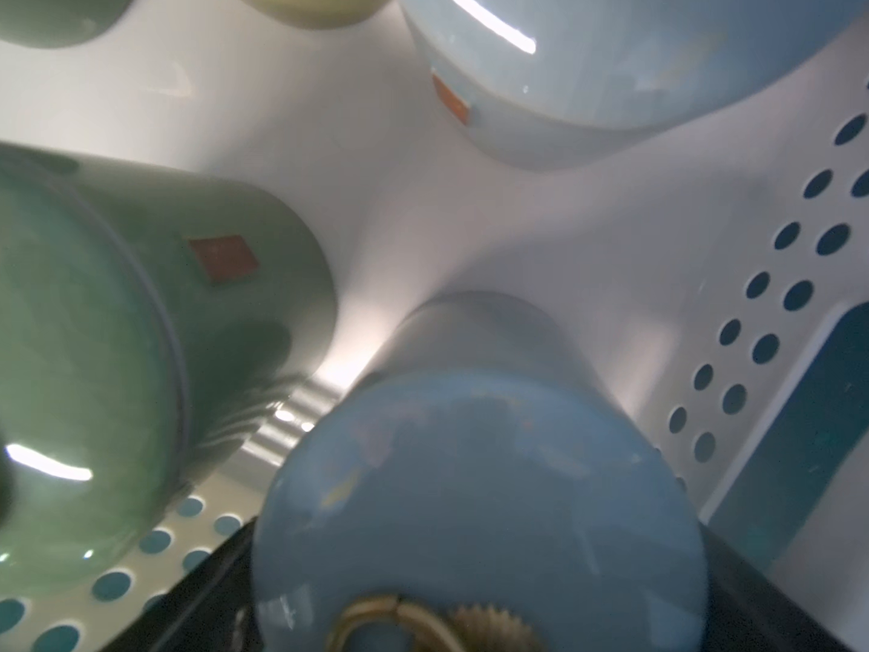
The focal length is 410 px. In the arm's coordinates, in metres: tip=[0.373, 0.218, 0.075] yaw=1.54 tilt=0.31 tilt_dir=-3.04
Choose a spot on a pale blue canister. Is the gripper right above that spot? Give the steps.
Pale blue canister: at (472, 490)
Spot straight below the gripper: (459, 551)
Offset right in the image ≈ 0.004 m
Offset up in the image ≈ 0.031 m
Image right, in the arm's axes = (cos(yaw), sin(yaw)) = (cos(1.54), sin(1.54)) = (0.031, 1.000)
Image up, in the arm's axes = (-sin(yaw), cos(yaw)) = (-1.000, 0.031)
Move = offset right * image right + offset up * image up = 0.004 * (0.031, 1.000) + 0.031 * (-1.000, 0.031) = (-0.031, 0.005) m
Target = tip + move = (0.373, 0.218) + (-0.031, 0.005) = (0.342, 0.223) m
Distance to move = sqrt((-0.031)^2 + 0.005^2) = 0.031 m
Lined up (within 0.02 m)? 0.031 >= 0.02, so no
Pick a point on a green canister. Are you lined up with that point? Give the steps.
Green canister: at (65, 352)
Spot straight below the gripper: (459, 551)
Offset right in the image ≈ -0.058 m
Offset up in the image ≈ 0.050 m
Image right, in the arm's axes = (cos(yaw), sin(yaw)) = (cos(1.54), sin(1.54)) = (0.031, 1.000)
Image up, in the arm's axes = (-sin(yaw), cos(yaw)) = (-1.000, 0.031)
Move = offset right * image right + offset up * image up = -0.058 * (0.031, 1.000) + 0.050 * (-1.000, 0.031) = (-0.052, -0.056) m
Target = tip + move = (0.373, 0.218) + (-0.052, -0.056) = (0.321, 0.162) m
Distance to move = sqrt((-0.052)^2 + (-0.056)^2) = 0.076 m
Lined up (within 0.02 m)? 0.076 >= 0.02, so no
